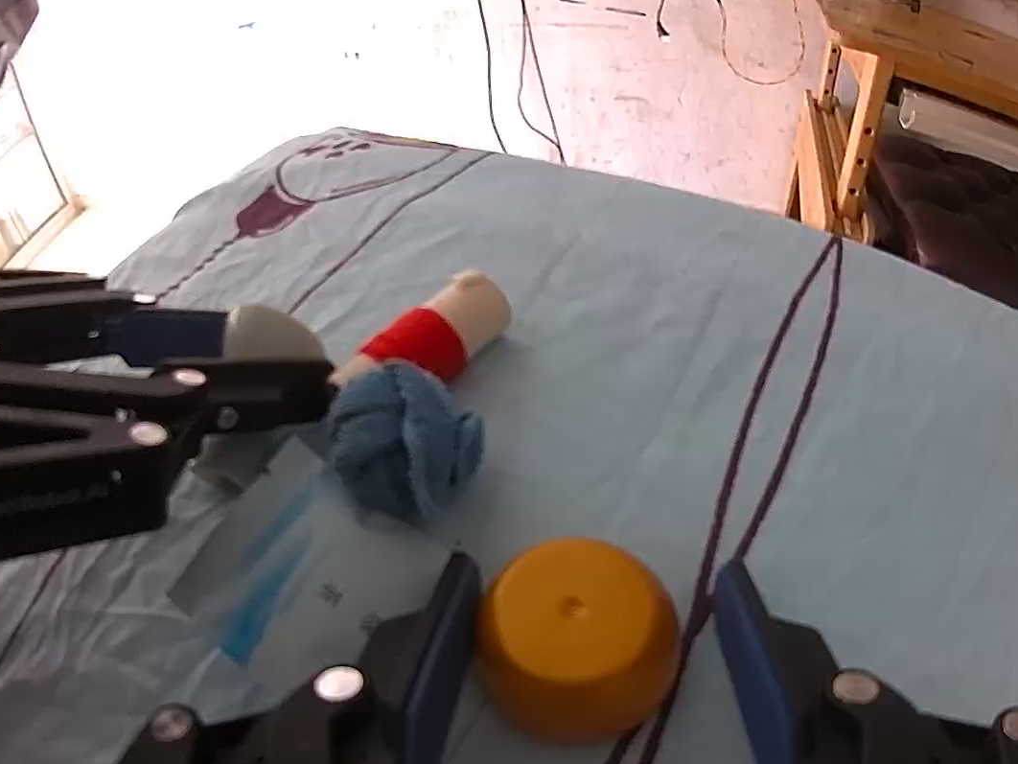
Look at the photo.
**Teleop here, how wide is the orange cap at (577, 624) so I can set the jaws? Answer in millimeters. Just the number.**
36

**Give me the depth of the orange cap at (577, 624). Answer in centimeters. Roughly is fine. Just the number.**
10

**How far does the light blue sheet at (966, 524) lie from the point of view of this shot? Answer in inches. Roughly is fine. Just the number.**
5

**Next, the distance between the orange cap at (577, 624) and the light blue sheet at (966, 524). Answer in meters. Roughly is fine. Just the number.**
0.11

